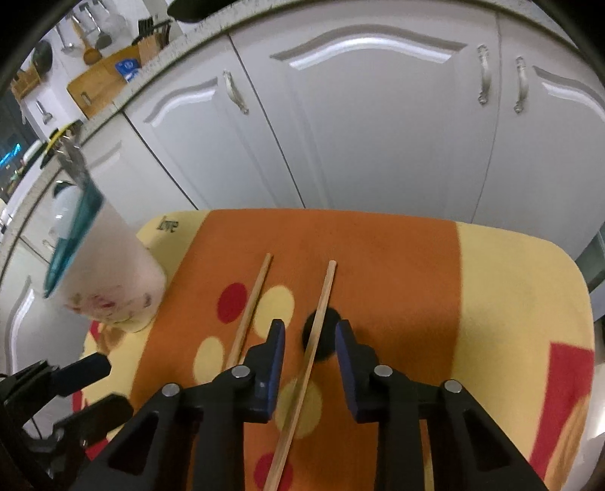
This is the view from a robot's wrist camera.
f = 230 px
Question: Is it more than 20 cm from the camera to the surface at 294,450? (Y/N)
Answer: N.

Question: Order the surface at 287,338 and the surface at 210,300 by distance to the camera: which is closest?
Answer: surface at 287,338

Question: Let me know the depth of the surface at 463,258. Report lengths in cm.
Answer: 14.4

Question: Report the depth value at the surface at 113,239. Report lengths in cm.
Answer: 15.1

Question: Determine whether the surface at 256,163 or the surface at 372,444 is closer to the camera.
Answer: surface at 372,444

